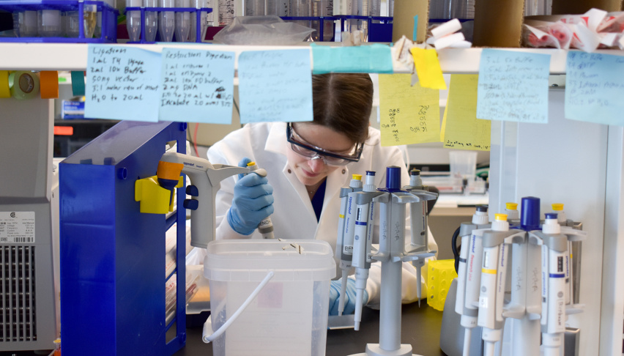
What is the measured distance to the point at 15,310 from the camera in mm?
1057

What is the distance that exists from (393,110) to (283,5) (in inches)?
11.9

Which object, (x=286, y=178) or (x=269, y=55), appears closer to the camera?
(x=269, y=55)

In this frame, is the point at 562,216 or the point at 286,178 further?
the point at 286,178

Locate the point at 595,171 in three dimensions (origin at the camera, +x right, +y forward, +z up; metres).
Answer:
(0.51, 0.94, 0.01)

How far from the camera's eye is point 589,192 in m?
0.94

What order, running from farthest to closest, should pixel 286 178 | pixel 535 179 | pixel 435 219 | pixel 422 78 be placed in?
pixel 435 219 > pixel 286 178 > pixel 535 179 > pixel 422 78

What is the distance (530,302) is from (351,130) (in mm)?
820

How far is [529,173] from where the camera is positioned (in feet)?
3.17

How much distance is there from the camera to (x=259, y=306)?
1.02 metres

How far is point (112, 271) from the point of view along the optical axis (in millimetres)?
895

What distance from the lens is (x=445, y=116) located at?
1.20 meters

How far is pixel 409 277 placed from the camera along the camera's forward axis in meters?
1.48

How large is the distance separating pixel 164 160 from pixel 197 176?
90mm

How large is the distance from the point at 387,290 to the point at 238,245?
0.32m

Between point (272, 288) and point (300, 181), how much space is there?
3.08 feet

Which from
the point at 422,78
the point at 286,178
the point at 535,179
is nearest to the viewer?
the point at 422,78

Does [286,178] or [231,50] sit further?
[286,178]

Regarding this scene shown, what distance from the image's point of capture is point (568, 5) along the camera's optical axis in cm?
99

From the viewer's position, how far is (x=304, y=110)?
779 millimetres

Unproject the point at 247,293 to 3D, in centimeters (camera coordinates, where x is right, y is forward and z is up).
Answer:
(-13, 102, -23)

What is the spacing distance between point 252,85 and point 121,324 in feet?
1.59

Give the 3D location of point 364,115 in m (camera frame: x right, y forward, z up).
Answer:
(0.16, 1.58, 0.19)
